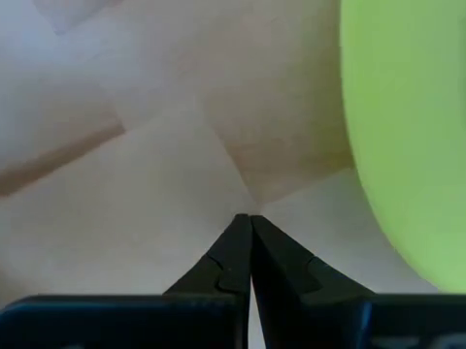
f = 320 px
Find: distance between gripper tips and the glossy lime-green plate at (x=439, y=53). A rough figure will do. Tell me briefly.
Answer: The glossy lime-green plate at (x=439, y=53) is 8 centimetres away.
